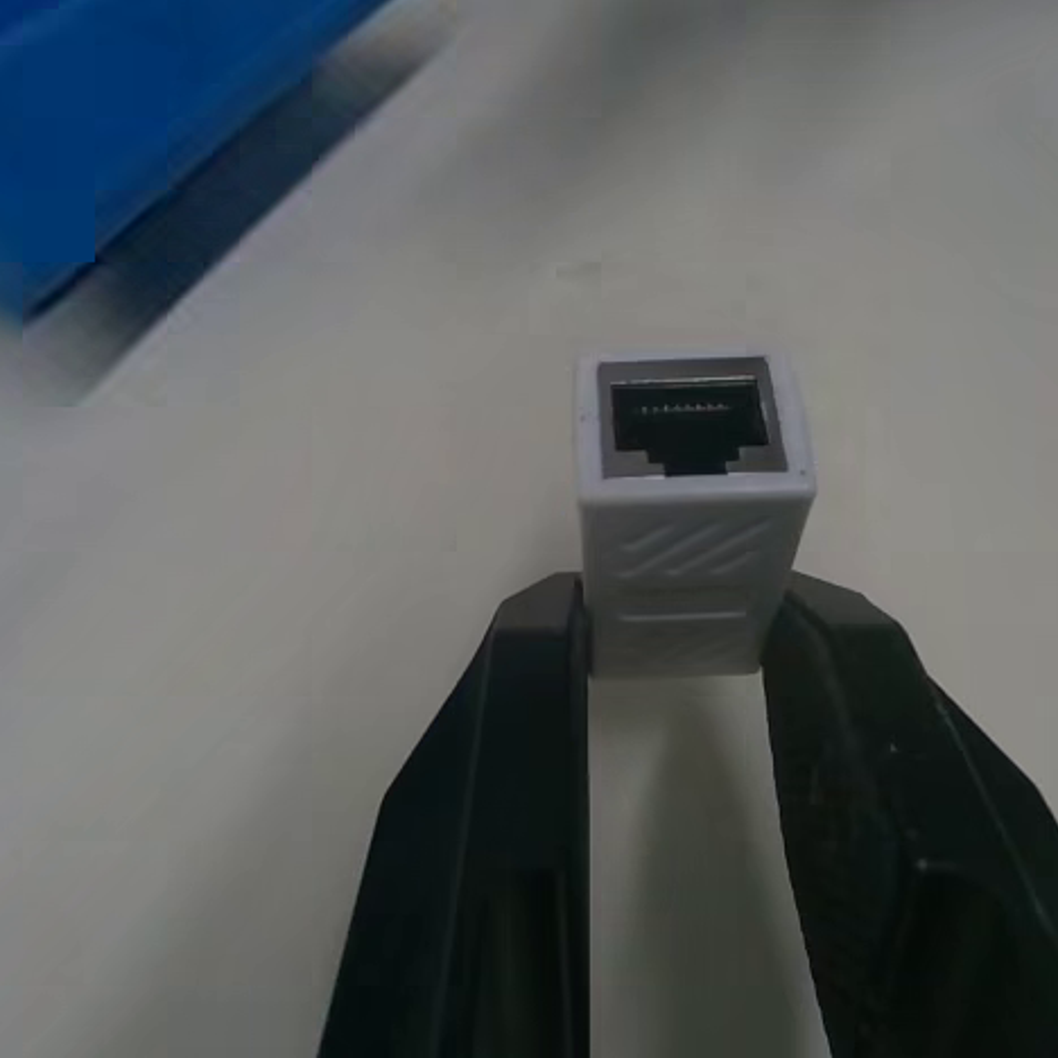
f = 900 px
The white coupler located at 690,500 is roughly 2.0 cm across.
